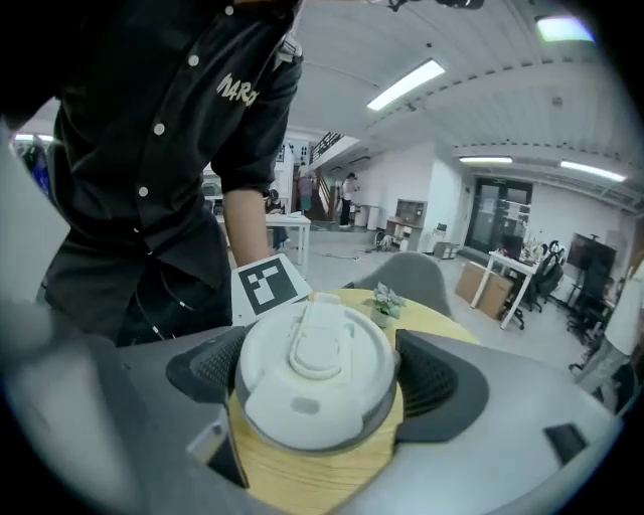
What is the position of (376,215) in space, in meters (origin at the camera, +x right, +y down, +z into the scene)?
(1.775, -1.242, 4.523)

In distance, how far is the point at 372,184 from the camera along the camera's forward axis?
188.54 inches

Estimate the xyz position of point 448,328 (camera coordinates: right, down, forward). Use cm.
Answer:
(33.0, 18.9, 30.1)

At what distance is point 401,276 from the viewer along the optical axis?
73.3 cm

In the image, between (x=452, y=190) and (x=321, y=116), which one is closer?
(x=321, y=116)

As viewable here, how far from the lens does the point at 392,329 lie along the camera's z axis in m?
0.321

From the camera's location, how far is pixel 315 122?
2705 millimetres

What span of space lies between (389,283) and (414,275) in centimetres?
13.2

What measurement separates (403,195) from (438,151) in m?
1.448

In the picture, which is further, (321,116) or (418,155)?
(418,155)

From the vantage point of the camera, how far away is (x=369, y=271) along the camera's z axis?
2535mm

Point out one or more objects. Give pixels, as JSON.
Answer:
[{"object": "lid", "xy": [313, 386]}]

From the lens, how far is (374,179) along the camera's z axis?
467.9 cm

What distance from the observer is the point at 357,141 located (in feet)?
11.201

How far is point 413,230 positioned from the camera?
318.6 centimetres

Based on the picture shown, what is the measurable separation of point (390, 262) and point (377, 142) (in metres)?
4.241

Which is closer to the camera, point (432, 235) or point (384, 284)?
point (384, 284)

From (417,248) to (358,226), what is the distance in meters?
2.136
